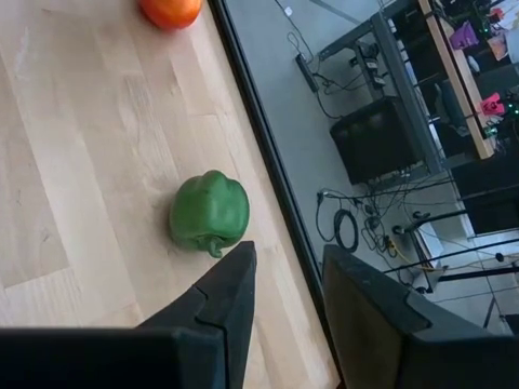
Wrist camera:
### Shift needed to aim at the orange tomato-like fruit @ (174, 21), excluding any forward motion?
Left 11.6 cm / up 10.6 cm

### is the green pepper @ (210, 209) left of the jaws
Yes

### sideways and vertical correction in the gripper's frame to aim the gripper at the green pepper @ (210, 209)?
Left 6.0 cm / down 7.5 cm

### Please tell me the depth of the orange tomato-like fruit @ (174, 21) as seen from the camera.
Approx. 41.9 cm

